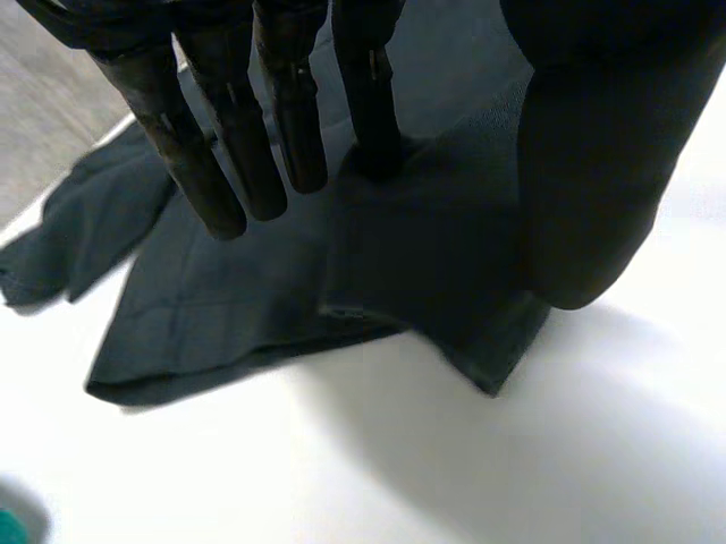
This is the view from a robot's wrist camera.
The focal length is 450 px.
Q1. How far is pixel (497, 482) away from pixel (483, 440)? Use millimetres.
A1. 16 mm.

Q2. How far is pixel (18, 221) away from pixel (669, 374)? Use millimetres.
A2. 720 mm.

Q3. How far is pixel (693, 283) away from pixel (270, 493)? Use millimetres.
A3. 196 mm.

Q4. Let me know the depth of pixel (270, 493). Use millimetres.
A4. 185 mm.

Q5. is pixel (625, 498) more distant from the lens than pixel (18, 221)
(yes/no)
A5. No.

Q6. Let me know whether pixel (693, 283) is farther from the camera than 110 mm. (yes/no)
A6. Yes.

